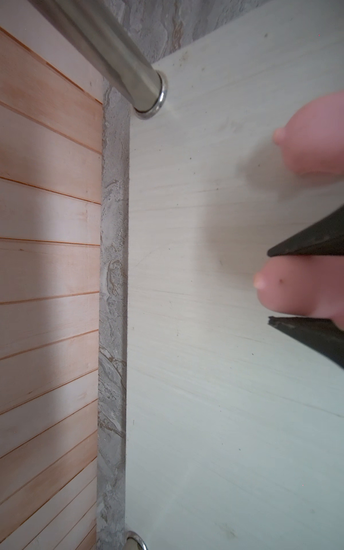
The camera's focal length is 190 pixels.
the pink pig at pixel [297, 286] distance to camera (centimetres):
7
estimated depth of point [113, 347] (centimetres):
31
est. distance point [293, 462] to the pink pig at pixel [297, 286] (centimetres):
14
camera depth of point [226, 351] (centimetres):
15
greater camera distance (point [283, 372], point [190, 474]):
point [190, 474]
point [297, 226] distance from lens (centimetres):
12
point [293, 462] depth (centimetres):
13
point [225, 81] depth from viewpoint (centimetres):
13
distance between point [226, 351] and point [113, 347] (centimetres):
21
